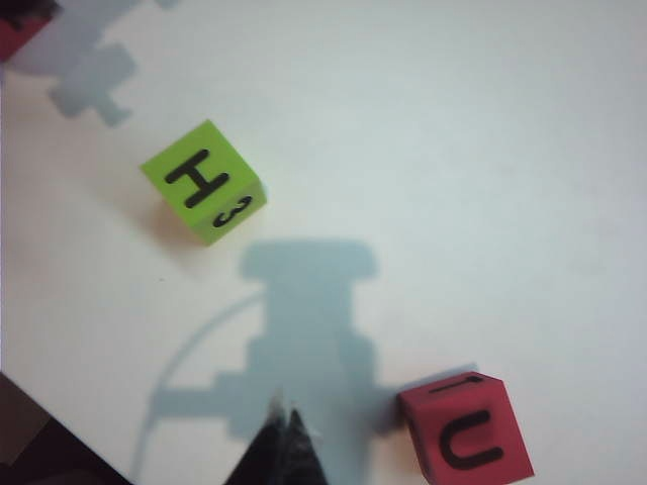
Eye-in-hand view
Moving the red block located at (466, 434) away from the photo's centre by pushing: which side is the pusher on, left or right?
left
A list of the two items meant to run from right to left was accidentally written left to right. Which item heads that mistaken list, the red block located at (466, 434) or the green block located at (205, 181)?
the green block
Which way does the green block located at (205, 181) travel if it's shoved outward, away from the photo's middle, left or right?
left
